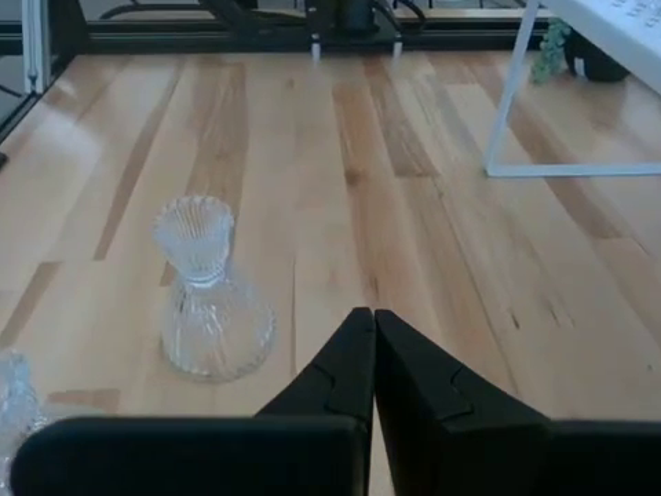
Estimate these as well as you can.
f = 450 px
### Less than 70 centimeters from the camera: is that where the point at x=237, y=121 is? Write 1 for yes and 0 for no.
1

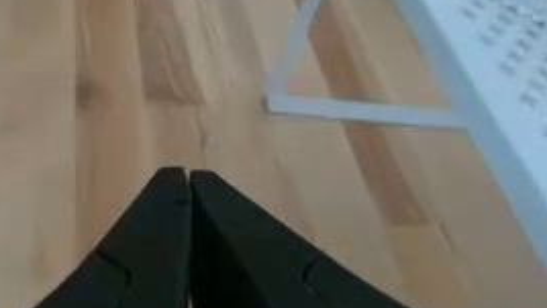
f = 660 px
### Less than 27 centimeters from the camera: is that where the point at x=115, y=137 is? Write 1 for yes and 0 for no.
0

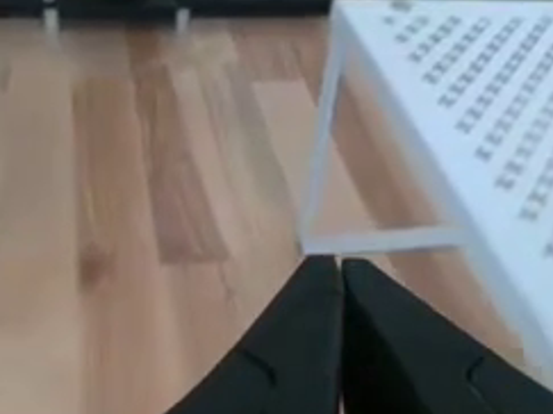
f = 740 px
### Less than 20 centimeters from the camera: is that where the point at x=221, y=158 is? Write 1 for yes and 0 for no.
0

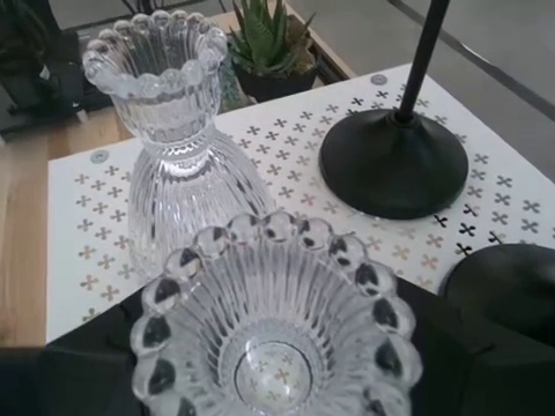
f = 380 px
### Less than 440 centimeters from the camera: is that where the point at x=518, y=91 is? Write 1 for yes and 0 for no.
1

